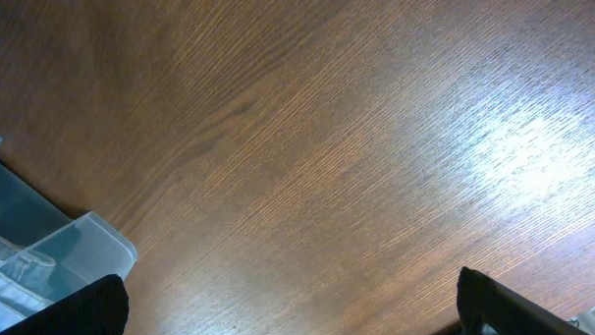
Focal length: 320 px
| the container at pixel (39, 253) L-R distance from jaws | 0.206 metres left |
| forward gap from fingertips along the tool axis to the container at pixel (39, 253) | 0.145 metres |
